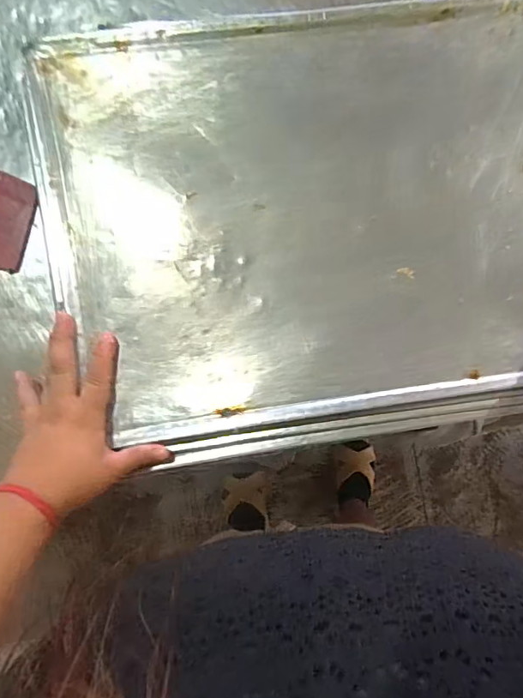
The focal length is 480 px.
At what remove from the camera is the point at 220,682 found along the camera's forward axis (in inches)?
6.31

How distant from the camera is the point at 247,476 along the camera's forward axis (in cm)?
119.1

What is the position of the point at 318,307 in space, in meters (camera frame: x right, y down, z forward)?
(0.051, -0.032, 0.420)

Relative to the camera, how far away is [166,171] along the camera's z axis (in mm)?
436

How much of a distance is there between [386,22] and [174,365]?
1.106 ft

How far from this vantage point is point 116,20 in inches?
19.60

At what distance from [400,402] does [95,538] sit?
1060 mm

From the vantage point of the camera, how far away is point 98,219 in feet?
1.409

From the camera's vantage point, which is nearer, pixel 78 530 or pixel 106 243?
pixel 106 243

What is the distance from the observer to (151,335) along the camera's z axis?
0.421m

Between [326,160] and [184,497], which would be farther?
[184,497]

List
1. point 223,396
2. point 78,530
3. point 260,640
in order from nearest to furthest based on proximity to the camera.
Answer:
point 260,640
point 223,396
point 78,530

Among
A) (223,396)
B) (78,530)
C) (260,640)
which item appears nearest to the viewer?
(260,640)

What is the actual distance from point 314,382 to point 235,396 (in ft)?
0.222

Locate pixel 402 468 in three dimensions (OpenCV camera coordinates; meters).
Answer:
(0.384, 0.328, 1.231)

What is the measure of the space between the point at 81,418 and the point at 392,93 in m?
0.370

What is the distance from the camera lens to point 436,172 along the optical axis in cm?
42.1

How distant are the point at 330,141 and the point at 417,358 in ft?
0.651

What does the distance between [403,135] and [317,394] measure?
0.760ft

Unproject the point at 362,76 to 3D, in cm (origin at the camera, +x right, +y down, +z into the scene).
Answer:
(8.8, -22.3, 43.1)

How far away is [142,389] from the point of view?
0.414 meters

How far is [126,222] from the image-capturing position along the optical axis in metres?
0.427

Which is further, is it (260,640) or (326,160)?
(326,160)
